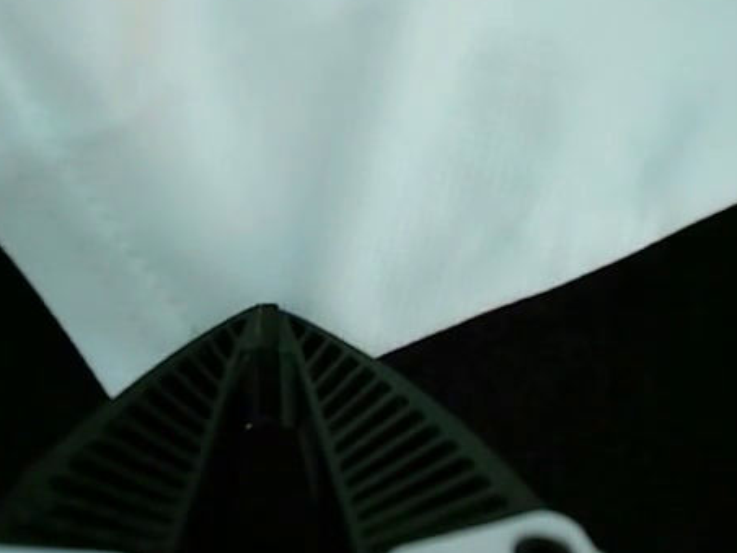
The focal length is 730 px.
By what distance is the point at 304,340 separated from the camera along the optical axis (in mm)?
124

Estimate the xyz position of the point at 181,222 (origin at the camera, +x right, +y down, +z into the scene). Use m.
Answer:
(-0.036, -0.010, 0.140)

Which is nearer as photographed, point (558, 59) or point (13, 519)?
point (13, 519)

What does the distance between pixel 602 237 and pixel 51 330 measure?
0.337 ft

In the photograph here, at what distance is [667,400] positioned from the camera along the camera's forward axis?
0.482 ft

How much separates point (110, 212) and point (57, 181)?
0.011m

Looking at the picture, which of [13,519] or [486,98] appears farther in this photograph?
[486,98]

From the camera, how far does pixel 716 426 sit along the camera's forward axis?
0.150 metres

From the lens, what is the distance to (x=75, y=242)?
140 millimetres

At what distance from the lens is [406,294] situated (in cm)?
14.5

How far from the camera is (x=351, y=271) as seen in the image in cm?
14.3

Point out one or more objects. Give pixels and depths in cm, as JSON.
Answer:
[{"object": "white cloth", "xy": [408, 57], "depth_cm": 12.7}]

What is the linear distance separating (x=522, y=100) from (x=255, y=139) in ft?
0.162

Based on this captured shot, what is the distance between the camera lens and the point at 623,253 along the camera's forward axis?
135 mm

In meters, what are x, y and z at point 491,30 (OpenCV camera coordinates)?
(0.021, -0.043, 0.127)

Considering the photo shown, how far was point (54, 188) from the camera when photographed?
5.40 inches

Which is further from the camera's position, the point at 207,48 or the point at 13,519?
the point at 207,48
